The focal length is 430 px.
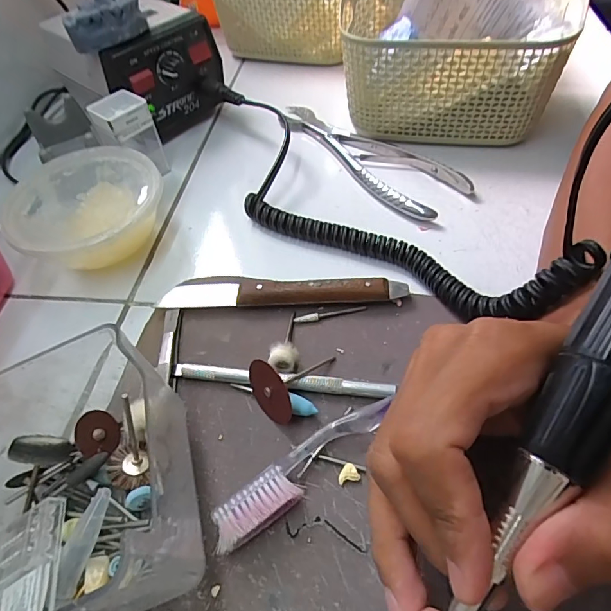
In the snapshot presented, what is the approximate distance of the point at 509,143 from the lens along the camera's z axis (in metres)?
0.341

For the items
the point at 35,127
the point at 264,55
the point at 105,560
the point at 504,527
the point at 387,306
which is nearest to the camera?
the point at 504,527

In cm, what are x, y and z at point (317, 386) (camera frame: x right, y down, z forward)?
(0.6, 4.2, 22.6)

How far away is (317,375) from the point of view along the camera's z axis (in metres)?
0.229

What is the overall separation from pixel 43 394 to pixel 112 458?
0.134 ft

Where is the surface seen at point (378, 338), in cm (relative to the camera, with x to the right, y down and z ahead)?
(4.2, 1.9, 24.6)

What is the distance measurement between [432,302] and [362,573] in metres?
0.149

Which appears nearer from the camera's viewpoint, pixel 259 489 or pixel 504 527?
pixel 504 527

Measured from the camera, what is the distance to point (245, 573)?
18.2 centimetres

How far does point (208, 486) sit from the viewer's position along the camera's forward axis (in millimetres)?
205

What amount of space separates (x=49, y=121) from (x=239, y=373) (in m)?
0.316

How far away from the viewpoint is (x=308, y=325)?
25.6cm

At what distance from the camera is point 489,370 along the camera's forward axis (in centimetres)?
13.0

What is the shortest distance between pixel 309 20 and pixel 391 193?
0.231m

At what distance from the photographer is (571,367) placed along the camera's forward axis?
126 millimetres

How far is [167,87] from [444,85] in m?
0.229

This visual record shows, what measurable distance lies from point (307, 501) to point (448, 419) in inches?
3.97

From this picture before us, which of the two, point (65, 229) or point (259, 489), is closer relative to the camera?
point (259, 489)

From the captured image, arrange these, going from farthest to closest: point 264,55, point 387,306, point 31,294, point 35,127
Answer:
1. point 264,55
2. point 35,127
3. point 31,294
4. point 387,306

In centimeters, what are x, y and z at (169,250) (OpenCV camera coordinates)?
(-9.8, -4.0, 31.1)

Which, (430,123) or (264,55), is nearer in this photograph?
(430,123)

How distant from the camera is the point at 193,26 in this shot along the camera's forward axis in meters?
0.355

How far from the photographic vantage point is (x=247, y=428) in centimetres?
22.0
